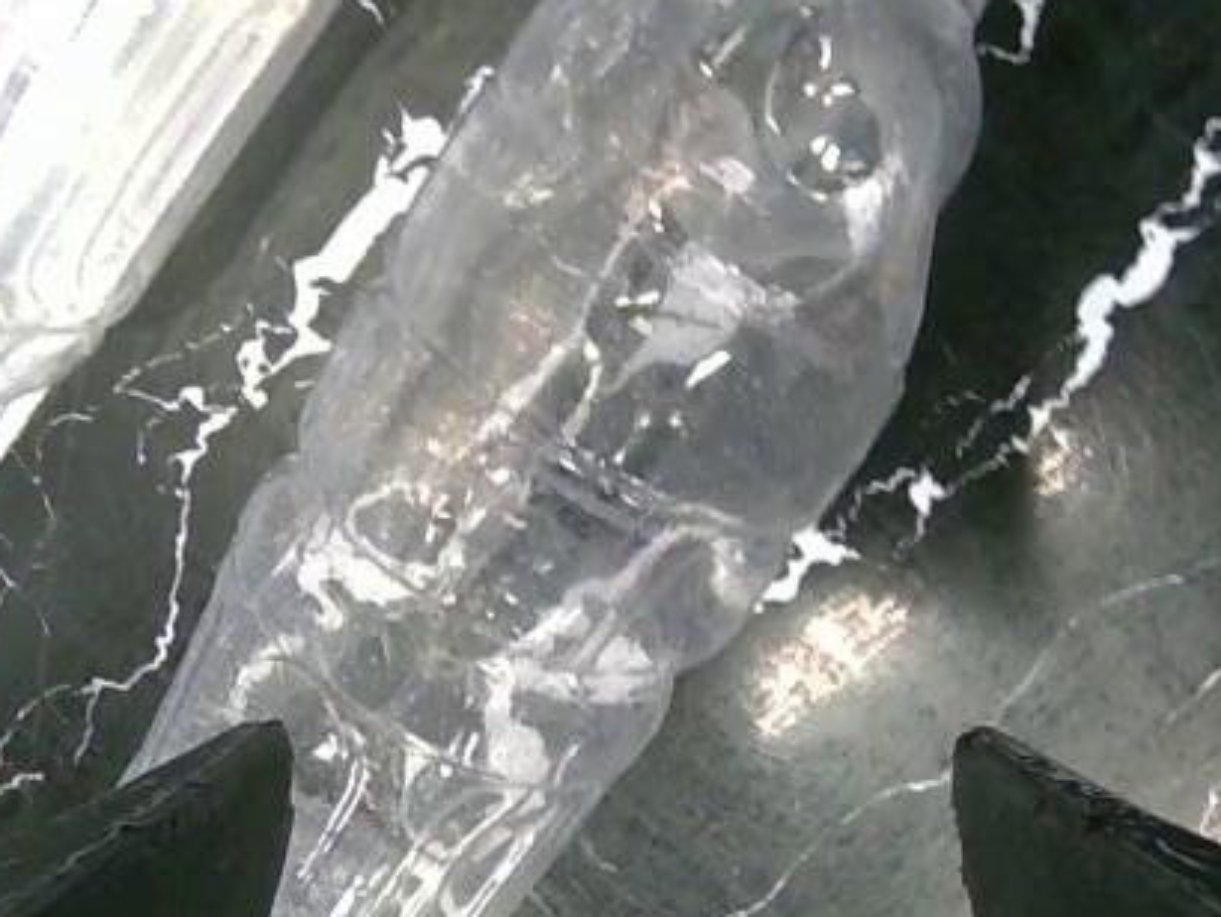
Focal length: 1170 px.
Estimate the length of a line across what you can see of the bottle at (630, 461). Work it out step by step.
Actual size ≈ 7.7 cm
Edge pixels: (358, 305), (783, 550)
Size in the image = sqrt((783 - 358)^2 + (550 - 305)^2) = 491 px
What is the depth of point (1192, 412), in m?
0.172
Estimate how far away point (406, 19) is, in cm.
16.9
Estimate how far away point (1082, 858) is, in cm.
10.5
